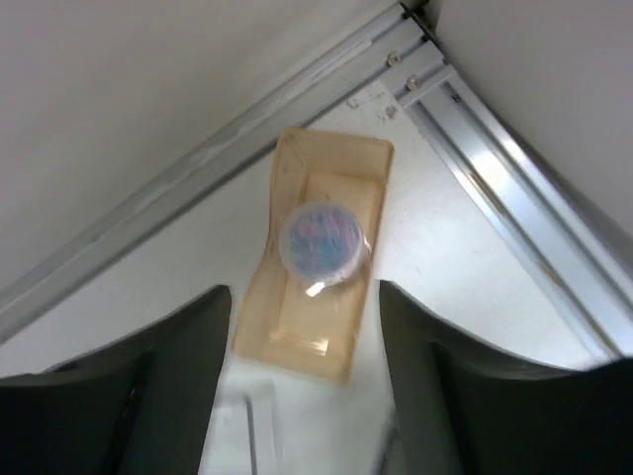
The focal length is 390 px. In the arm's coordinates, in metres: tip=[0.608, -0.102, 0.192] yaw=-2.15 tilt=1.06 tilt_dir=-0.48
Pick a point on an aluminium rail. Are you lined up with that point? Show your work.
Aluminium rail: at (495, 148)
Going straight down, the gripper lands at: (350, 301)
Error right in the picture ≈ 0.124 m
Error up in the picture ≈ 0.126 m
Picture right, in the arm's axes = (cos(yaw), sin(yaw)) = (cos(-2.15), sin(-2.15)) = (-0.547, -0.837)
Picture up, in the arm's axes = (-sin(yaw), cos(yaw)) = (0.837, -0.547)
Move = error right × picture right + error up × picture up = 0.124 × (-0.547, -0.837) + 0.126 × (0.837, -0.547) = (0.038, -0.173) m
Target = tip + move = (0.608, -0.102) + (0.038, -0.173) = (0.646, -0.275) m
Length of the move = √(0.038² + (-0.173)²) = 0.177 m
Lined up (within 0.02 m)? 0.177 ≥ 0.02, so no
